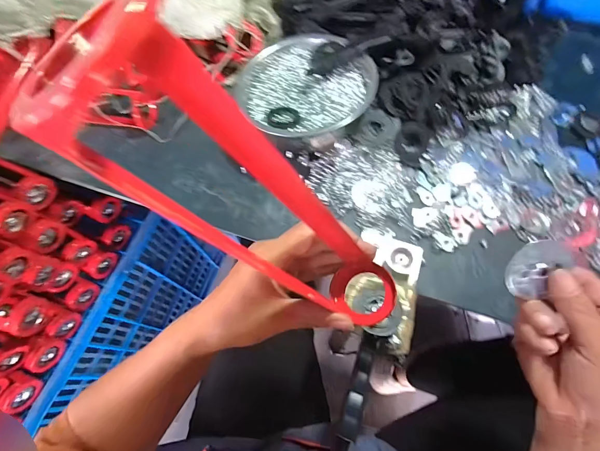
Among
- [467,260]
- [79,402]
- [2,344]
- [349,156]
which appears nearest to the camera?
[79,402]

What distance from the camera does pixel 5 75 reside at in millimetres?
477

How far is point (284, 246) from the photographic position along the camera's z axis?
224 mm

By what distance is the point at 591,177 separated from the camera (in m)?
0.408

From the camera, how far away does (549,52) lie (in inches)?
21.07

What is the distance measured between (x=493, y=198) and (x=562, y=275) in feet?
0.683

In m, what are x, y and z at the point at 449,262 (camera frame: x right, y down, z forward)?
(0.180, 0.045, 0.381)

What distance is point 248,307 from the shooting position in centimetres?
22.9

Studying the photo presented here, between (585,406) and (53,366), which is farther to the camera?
(53,366)

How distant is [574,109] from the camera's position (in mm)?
460

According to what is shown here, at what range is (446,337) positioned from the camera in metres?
0.717

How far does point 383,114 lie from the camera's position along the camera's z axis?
0.428m

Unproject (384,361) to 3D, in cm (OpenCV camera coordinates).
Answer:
(21.1, 34.1, 78.8)

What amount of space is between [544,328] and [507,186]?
25.1 cm

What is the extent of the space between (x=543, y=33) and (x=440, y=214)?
0.420 m

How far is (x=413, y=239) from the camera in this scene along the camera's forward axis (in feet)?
1.287

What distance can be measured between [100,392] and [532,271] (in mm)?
368

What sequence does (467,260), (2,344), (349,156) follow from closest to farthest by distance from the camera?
(467,260), (349,156), (2,344)

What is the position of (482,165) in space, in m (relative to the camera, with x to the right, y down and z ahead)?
(0.249, -0.081, 0.428)

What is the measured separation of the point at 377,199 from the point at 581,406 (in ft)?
0.875

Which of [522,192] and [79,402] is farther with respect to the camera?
[522,192]

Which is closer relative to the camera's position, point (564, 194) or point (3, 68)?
point (564, 194)

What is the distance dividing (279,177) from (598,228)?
42.2 cm
